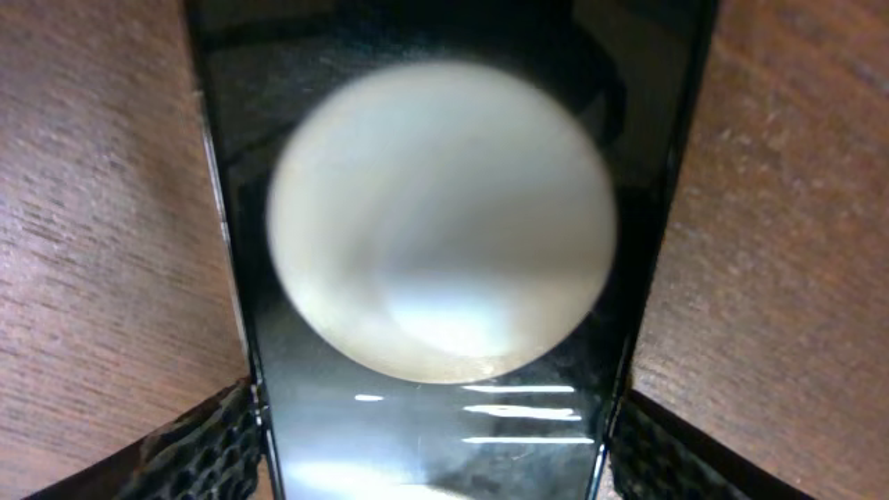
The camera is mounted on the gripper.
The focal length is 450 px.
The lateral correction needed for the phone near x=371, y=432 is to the left.
